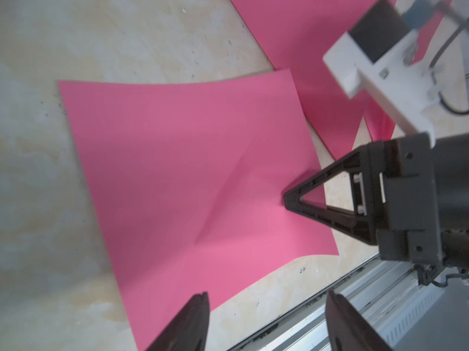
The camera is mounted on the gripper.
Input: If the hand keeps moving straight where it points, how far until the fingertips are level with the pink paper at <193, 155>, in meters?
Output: Estimated 0.104 meters.
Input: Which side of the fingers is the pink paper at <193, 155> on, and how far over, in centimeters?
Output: That's 5.8 centimeters left.
